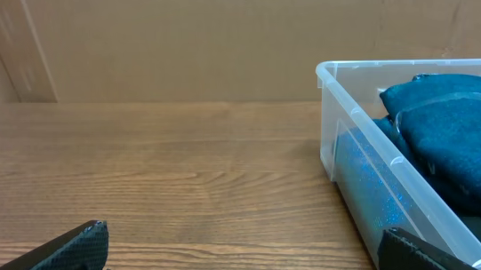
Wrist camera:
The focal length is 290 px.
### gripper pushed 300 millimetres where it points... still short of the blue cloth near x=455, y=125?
no

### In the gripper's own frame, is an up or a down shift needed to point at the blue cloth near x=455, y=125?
It's down.

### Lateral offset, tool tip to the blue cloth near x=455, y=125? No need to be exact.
My estimate is 204 millimetres to the right.

